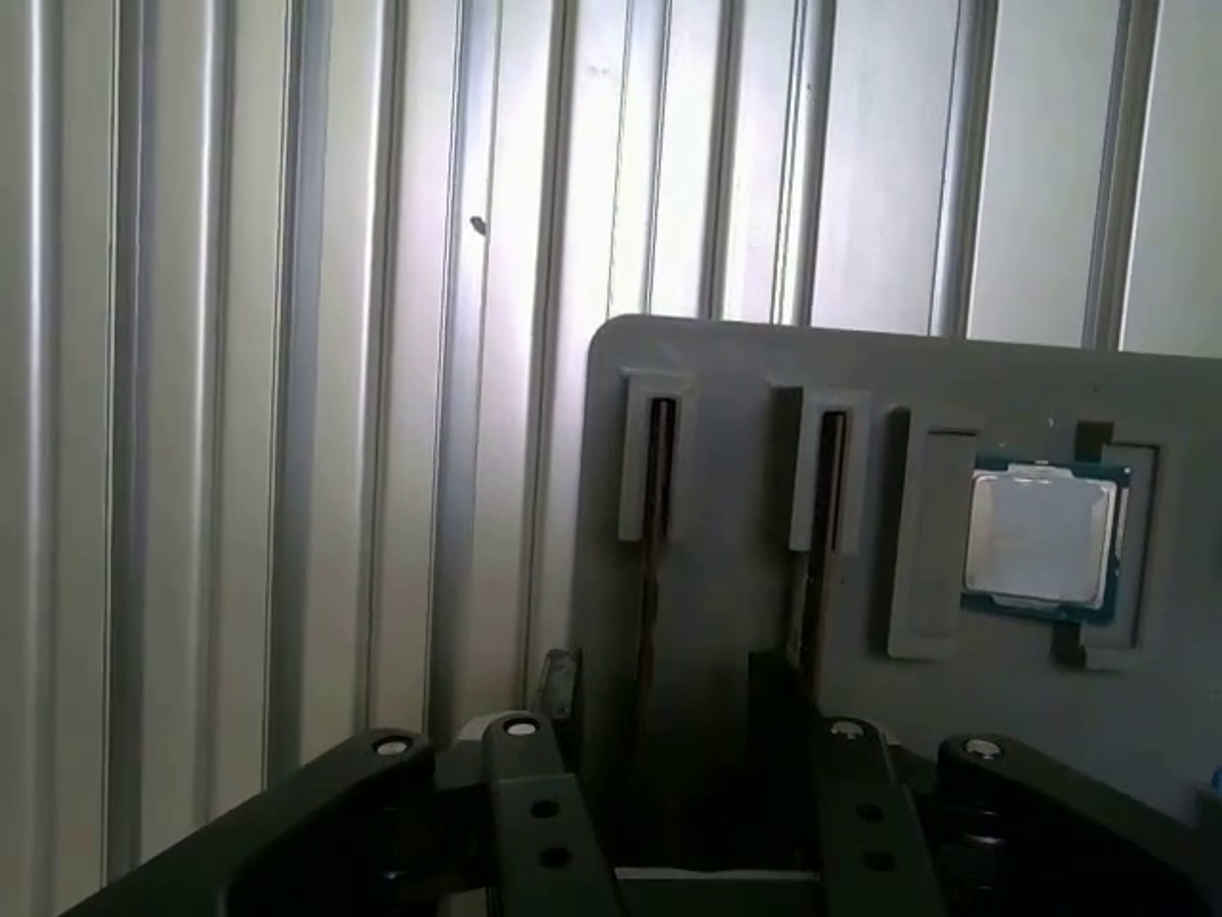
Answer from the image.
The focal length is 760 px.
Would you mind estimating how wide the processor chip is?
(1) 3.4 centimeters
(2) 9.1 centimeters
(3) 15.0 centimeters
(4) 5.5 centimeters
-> (1)
